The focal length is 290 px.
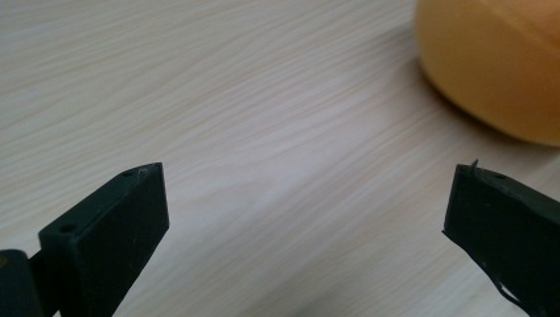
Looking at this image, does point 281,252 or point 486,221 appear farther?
point 281,252

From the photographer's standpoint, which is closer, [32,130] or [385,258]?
[385,258]

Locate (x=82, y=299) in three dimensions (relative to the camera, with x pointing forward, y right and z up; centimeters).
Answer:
(5.6, -3.9, -2.7)

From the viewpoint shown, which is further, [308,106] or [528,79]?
[308,106]

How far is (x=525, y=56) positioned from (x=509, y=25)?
17 millimetres

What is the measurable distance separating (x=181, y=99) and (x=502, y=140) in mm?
221

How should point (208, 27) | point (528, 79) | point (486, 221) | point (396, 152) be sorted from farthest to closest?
1. point (208, 27)
2. point (396, 152)
3. point (528, 79)
4. point (486, 221)

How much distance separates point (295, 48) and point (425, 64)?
0.102 metres

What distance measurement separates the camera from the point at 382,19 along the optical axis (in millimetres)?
263

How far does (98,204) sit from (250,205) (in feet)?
0.337

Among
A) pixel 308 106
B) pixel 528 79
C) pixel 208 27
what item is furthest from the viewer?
pixel 208 27

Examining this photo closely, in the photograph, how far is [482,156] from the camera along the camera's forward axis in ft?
0.595

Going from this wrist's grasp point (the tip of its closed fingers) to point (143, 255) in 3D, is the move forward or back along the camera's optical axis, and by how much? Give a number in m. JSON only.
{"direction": "back", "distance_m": 0.039}

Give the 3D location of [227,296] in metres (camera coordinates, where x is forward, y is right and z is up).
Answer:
(0.137, -0.025, -0.066)

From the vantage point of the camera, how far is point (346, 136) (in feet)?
0.619

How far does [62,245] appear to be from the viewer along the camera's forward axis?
0.173 ft

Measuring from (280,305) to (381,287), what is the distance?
0.163 ft

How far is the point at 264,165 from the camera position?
6.94 inches

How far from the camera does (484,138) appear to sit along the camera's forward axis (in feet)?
0.620

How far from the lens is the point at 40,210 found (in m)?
0.159

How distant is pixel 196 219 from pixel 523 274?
13.8 cm

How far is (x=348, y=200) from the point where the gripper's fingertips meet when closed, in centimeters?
6.1

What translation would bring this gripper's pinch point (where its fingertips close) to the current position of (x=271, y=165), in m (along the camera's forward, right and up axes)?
(0.063, -0.015, 0.003)

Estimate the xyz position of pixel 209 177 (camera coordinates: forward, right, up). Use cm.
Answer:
(17.1, -4.2, -1.1)

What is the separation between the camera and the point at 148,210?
0.247 ft

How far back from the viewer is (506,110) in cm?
15.7

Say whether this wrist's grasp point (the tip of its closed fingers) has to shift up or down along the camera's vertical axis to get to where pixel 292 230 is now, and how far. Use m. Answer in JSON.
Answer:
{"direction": "down", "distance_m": 0.031}
